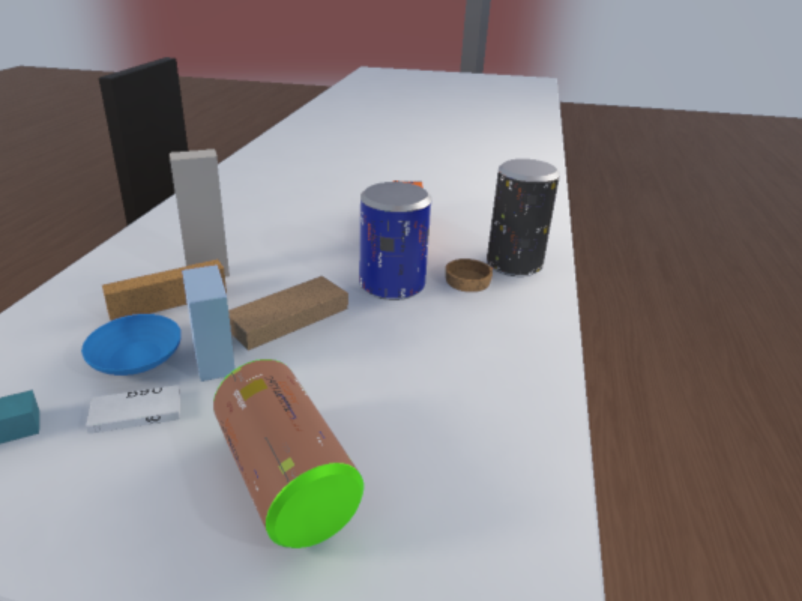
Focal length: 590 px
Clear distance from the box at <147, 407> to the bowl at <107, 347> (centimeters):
1.7
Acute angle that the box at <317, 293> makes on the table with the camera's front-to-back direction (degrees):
46
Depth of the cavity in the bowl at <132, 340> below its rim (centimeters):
1.8
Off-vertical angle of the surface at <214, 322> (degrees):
0
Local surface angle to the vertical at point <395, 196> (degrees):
90
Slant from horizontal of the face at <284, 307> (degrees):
1
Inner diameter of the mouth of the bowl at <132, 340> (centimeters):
8.3
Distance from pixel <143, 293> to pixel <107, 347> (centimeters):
7.0
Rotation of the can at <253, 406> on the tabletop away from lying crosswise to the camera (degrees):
59
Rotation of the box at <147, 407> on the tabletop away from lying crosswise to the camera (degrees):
18
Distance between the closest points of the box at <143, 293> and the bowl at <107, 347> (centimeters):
2.8
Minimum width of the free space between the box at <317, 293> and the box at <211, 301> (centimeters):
0.8
